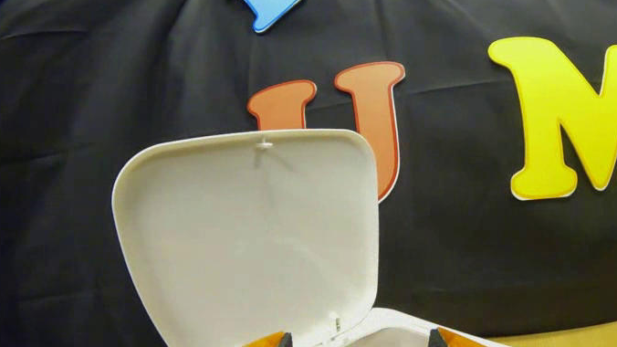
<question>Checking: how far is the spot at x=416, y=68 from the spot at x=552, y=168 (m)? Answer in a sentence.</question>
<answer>The spot at x=416, y=68 and the spot at x=552, y=168 are 0.279 m apart.</answer>
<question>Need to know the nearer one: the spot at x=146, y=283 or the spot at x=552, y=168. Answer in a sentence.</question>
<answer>Between the spot at x=146, y=283 and the spot at x=552, y=168, the lens is nearest to the spot at x=146, y=283.</answer>
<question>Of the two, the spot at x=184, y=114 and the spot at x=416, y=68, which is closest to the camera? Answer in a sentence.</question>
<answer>Of the spot at x=416, y=68 and the spot at x=184, y=114, the one nearer the lens is the spot at x=416, y=68.</answer>
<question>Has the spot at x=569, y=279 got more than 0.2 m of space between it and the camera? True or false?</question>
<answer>true</answer>
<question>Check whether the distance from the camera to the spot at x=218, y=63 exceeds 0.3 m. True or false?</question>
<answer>true</answer>
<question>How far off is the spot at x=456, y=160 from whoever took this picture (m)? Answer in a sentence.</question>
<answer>In this image, the depth of the spot at x=456, y=160 is roughly 0.397 m.</answer>
